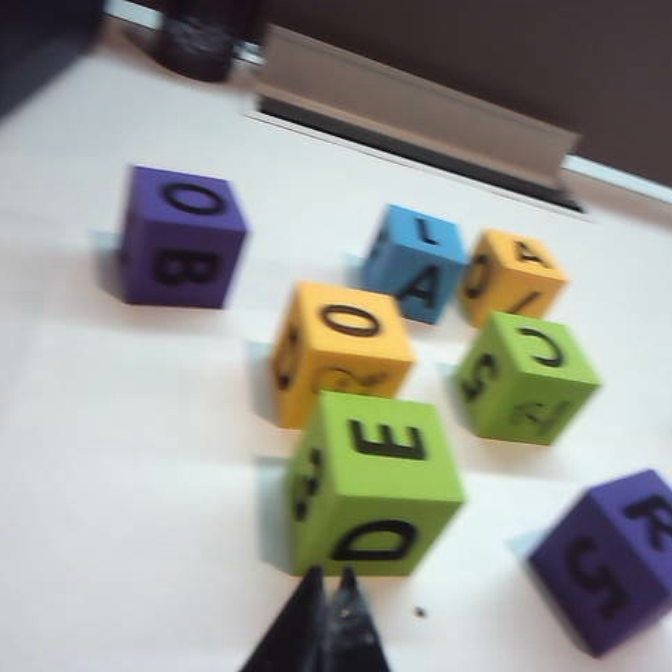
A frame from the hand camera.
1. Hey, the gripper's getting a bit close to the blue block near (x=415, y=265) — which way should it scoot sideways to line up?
Right
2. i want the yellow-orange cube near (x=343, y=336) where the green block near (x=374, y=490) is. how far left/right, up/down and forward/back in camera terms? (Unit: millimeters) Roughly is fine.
Right: 15 mm, down: 53 mm and back: 62 mm
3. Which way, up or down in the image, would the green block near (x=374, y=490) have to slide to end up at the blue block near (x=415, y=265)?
Up
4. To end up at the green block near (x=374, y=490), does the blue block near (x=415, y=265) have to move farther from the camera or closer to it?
Closer
